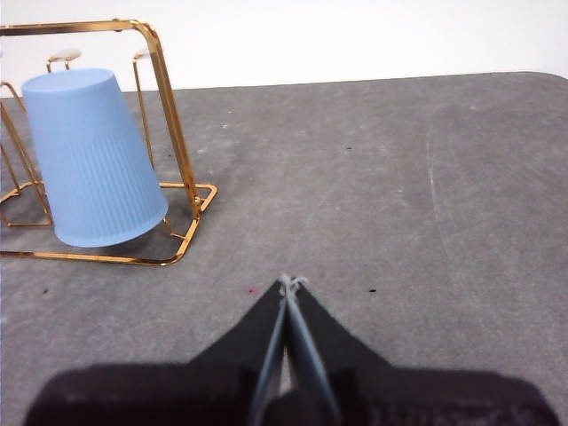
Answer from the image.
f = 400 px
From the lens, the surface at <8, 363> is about 253 mm away.
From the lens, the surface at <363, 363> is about 80 mm away.
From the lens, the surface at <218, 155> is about 494 mm away.
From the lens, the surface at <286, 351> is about 122 mm away.
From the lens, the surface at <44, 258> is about 340 mm away.
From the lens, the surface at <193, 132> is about 561 mm away.
